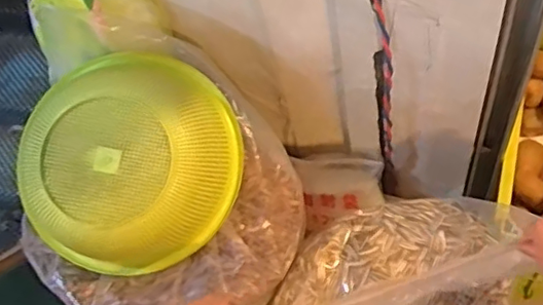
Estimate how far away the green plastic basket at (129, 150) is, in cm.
54.9
